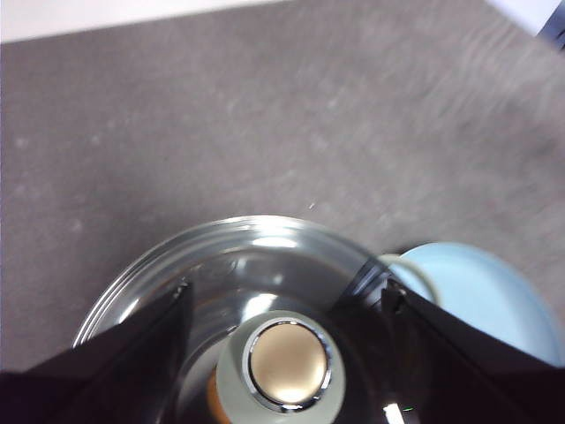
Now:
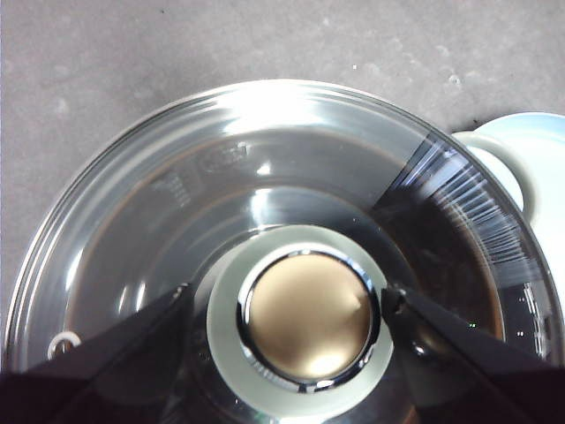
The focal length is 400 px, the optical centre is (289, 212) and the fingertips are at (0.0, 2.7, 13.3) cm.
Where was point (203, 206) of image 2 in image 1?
[203, 303]
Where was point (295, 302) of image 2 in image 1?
[280, 352]
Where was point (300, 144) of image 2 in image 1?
[276, 260]
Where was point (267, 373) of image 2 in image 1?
[260, 398]
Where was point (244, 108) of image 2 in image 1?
[238, 234]
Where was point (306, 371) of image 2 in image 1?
[285, 397]
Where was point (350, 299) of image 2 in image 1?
[315, 355]
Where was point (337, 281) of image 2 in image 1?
[307, 342]
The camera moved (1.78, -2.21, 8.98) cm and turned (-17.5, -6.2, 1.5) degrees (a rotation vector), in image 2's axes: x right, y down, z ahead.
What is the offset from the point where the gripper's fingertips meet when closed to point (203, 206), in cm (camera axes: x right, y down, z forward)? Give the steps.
Match in image 1: (203, 303)
Lens distortion: small
Without the rotation = (203, 303) rotated by (17.5, 6.2, -1.5) degrees = (250, 180)
Parallax in x = 250 − 203 = 47 px
Pixels from centre = 250 − 289 = -39 px
Depth = (focal length × move right − pixels from centre × move ahead) ÷ parallax = (400 × 1.78 − (-39) × 8.98) ÷ 47 = (712 − (-350.22)) ÷ 47 = 1062.22 ÷ 47 = 22.6 cm
Right of the camera = (x − centre x) × depth ÷ focal length = (203 − 289) × 22.6 ÷ 400 = -4.9 cm
Down from the camera = (y − centre y) × depth ÷ focal length = (206 − 212) × 22.6 ÷ 400 = -0.3 cm
From the fingertips = (right, down, depth) − fingertips = (-4.9, -0.3, 22.6) − (0.0, 2.7, 13.3) = (-4.9, -3.0, 9.3) cm
Would the fingertips close on that exact spot? no
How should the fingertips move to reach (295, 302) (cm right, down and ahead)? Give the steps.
Match in image 1: (280, 352)
Lens distortion: small
Without the rotation = (280, 352) rotated by (17.5, 6.2, -1.5) degrees = (325, 224)
Parallax in y = 224 − 302 = -78 px
Pixels from centre = 224 − 212 = 12 px
Depth = (focal length × move down − pixels from centre × move ahead) ÷ parallax = (400 × (-2.21) − 12 × 8.98) ÷ (-78) = (-884 − 107.76) ÷ (-78) = -991.76 ÷ (-78) = 12.7 cm
Right of the camera = (x − centre x) × depth ÷ focal length = (295 − 289) × 12.7 ÷ 400 = 0.2 cm
Down from the camera = (y − centre y) × depth ÷ focal length = (302 − 212) × 12.7 ÷ 400 = 2.9 cm
From the fingertips = (right, down, depth) − fingertips = (0.2, 2.9, 12.7) − (0.0, 2.7, 13.3) = (0.2, 0.2, -0.6) cm
Would the fingertips close on that exact spot? yes
